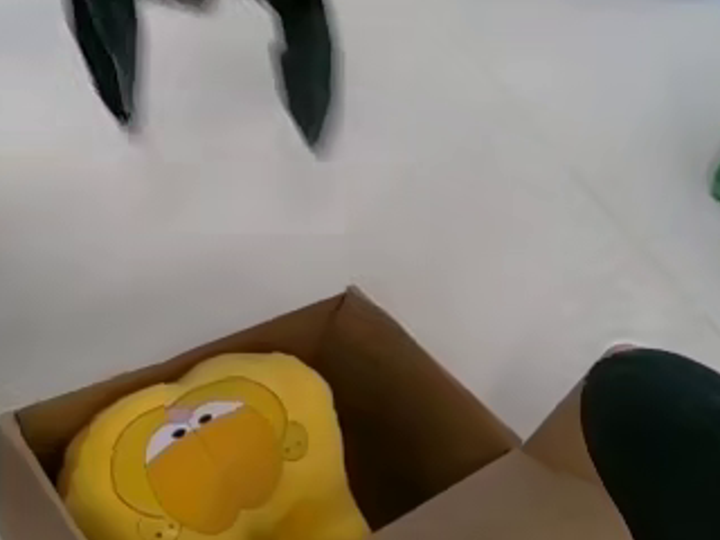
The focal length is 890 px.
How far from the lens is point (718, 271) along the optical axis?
559 millimetres

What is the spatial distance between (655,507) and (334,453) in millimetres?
198

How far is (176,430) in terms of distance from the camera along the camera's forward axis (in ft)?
0.846

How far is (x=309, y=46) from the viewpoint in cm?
31.8

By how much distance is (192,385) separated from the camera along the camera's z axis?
0.276 m

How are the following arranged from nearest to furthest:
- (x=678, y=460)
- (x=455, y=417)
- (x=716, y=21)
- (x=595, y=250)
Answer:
(x=678, y=460), (x=455, y=417), (x=595, y=250), (x=716, y=21)

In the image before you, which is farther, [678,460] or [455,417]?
[455,417]

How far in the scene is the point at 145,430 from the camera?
0.256 metres

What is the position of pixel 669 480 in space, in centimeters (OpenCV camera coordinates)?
(2.9, 2.0, 8.7)

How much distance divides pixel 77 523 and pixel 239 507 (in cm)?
4.7

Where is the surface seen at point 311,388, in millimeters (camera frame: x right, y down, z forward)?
(-16, 38, 291)

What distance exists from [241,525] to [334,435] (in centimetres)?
4.4

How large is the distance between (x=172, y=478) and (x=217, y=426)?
0.072ft

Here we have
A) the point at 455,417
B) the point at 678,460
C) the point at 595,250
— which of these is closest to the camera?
the point at 678,460

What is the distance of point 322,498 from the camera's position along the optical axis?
273mm

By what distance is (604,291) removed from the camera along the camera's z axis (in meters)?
0.509

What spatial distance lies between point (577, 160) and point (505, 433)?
361 mm

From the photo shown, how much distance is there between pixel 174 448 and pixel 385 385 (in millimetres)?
96

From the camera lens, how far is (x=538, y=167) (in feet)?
1.969

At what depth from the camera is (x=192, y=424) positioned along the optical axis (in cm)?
26.1

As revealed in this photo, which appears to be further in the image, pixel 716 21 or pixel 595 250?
pixel 716 21

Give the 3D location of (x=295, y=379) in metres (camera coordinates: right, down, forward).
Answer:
(-0.022, 0.035, 0.292)
